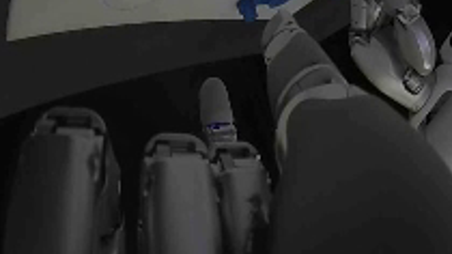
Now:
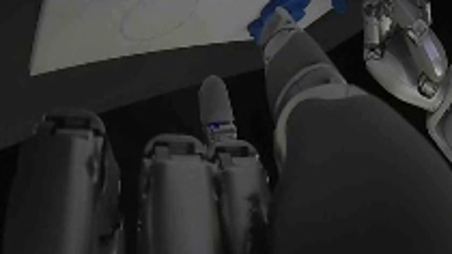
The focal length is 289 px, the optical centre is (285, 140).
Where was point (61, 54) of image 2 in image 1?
[39, 19]
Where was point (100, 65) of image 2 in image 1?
[81, 35]
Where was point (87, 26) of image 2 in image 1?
out of view
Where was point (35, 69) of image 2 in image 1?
[12, 34]
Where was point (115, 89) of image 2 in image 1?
[98, 64]
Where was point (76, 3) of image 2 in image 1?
out of view
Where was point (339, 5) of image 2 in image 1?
out of view
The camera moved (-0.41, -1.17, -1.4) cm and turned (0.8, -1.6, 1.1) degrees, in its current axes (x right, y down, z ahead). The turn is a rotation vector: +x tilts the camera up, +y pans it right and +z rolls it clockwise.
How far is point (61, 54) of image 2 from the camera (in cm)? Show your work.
Match in image 1: (39, 19)
Lens distortion: too large to triangulate
Estimated depth ≈ 16.5 cm
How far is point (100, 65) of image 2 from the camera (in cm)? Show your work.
Match in image 1: (81, 35)
Lens distortion: too large to triangulate
Estimated depth ≈ 21.7 cm
